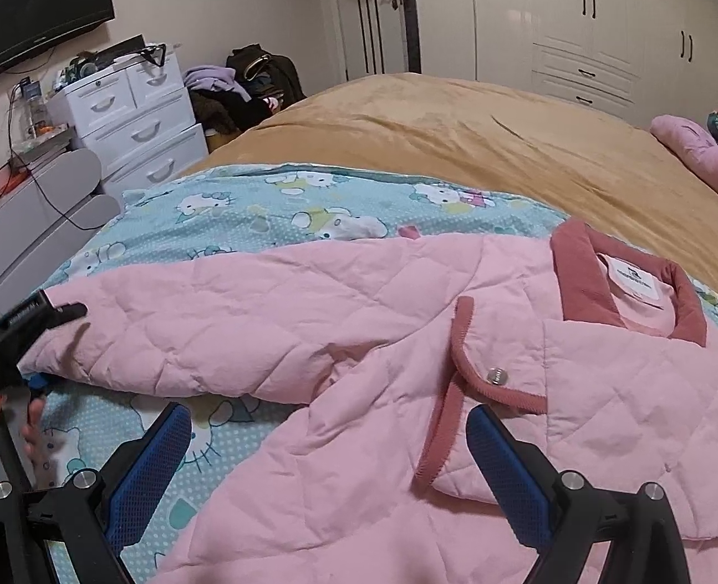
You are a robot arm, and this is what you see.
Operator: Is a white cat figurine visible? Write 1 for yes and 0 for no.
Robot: 0
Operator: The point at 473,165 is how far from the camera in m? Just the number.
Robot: 0.530
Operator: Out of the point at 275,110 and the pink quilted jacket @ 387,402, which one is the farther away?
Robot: point at 275,110
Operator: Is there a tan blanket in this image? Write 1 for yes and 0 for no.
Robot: 1
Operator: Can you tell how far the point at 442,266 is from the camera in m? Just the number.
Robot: 0.313
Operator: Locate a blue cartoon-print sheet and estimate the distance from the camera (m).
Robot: 276,209, 0.453 m
